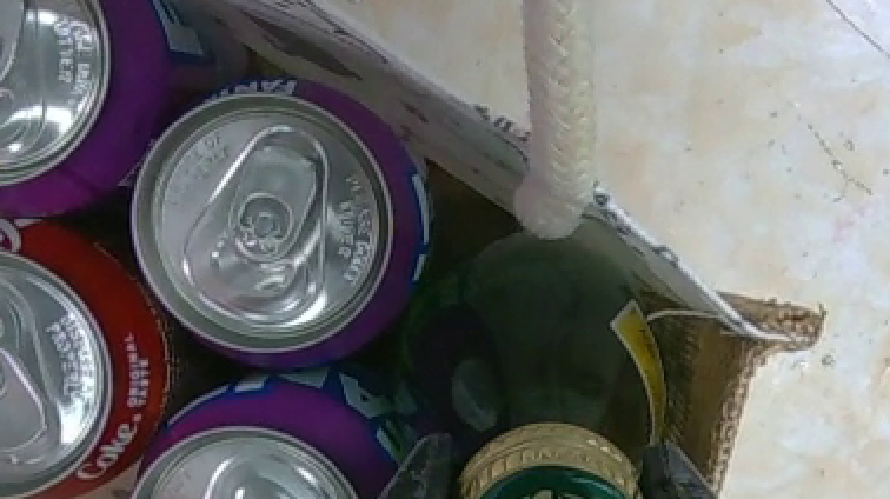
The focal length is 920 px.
(1) Tell me the width of the purple Fanta can at pixel (283,208) in the real world.
Solution: 5.9 centimetres
